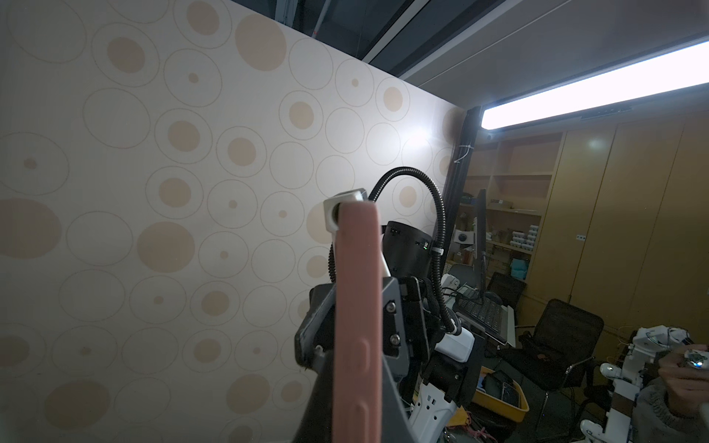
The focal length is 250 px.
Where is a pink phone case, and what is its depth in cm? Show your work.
Pixel: (358, 245)
Opposite edges: (335, 322), (381, 322)
Span in the image = 381 - 335 = 46 px
Real span ≈ 1.2 cm
Depth = focal length * real span / span in the image = 250 * 1.2 / 46 = 6.5 cm
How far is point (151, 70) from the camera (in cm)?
48.5
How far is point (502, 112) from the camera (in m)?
0.617
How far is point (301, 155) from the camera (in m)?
0.602
